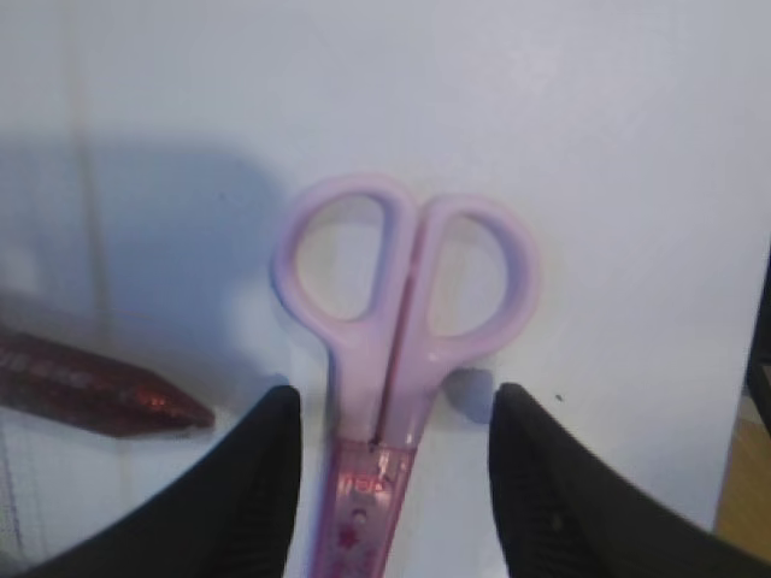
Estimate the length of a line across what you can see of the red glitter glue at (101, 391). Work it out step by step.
Real span ≈ 1.4 cm
Opposite edges: (90, 430), (112, 359)
Apparent span = √((112 - 90)² + (430 - 359)²) = 74 px
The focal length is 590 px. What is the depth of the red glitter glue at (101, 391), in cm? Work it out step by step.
Distance from the camera = focal length · real span / apparent span = 590 · 1.4 / 74 = 11.2 cm
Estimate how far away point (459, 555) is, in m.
0.137
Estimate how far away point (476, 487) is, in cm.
13.3
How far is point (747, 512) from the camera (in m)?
0.140
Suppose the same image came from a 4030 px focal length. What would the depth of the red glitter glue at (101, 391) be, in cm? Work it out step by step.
Distance from the camera = focal length · real span / apparent span = 4030 · 1.4 / 74 = 76.2 cm
